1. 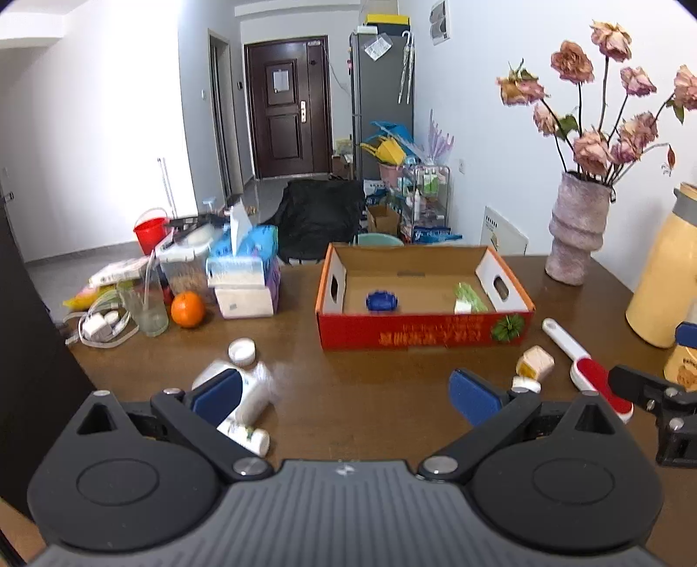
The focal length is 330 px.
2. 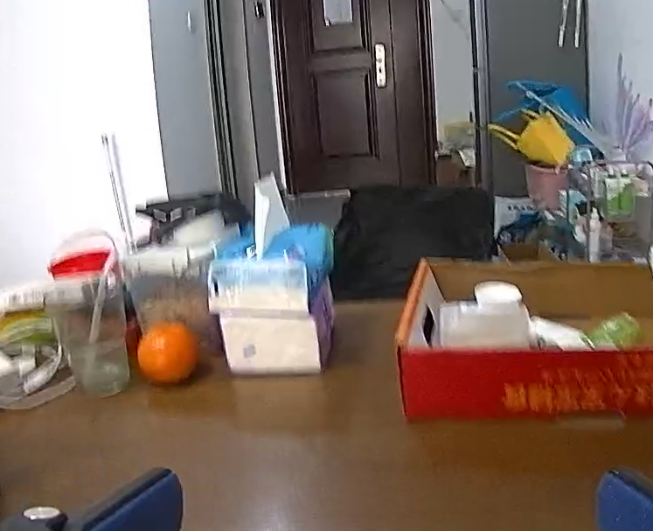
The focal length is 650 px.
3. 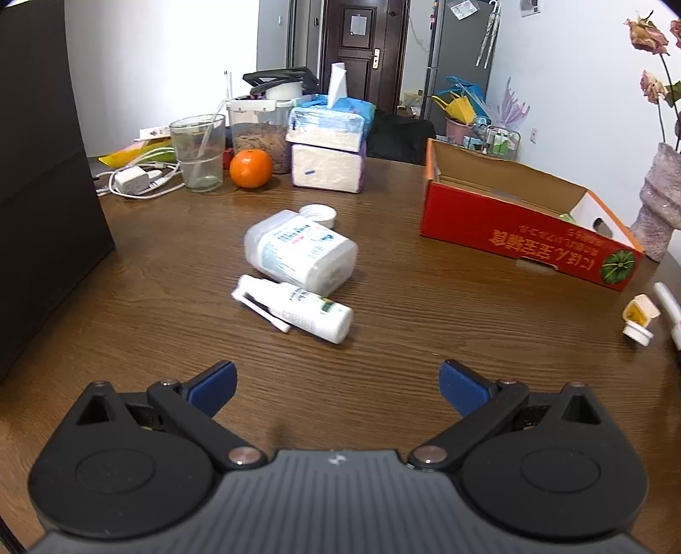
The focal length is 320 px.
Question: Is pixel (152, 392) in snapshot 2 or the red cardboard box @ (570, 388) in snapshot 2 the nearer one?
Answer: The nearer one is the red cardboard box @ (570, 388) in snapshot 2.

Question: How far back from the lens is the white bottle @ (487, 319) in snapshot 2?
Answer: 58.3 centimeters.

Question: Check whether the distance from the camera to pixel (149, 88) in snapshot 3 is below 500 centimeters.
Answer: yes

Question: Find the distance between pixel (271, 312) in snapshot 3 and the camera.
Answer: 24.4 centimeters, roughly.

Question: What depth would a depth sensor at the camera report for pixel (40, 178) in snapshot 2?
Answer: 296.9 centimeters, roughly.

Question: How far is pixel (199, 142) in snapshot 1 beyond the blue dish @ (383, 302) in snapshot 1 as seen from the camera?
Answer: I'd say 199.1 centimeters.

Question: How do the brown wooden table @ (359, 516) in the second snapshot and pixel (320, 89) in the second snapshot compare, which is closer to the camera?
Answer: Closer: the brown wooden table @ (359, 516) in the second snapshot

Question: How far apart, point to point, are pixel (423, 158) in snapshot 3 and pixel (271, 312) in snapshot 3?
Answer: It comes to 148.5 centimeters.

